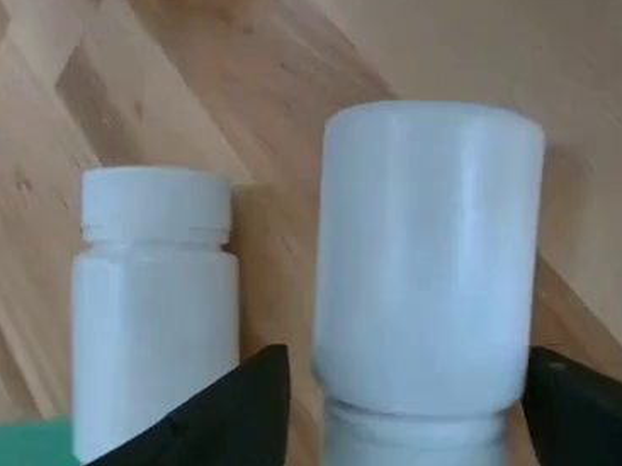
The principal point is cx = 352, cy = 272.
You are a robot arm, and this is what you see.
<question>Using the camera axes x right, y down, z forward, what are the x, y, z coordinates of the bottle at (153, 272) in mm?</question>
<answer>(-47, 0, 124)</answer>
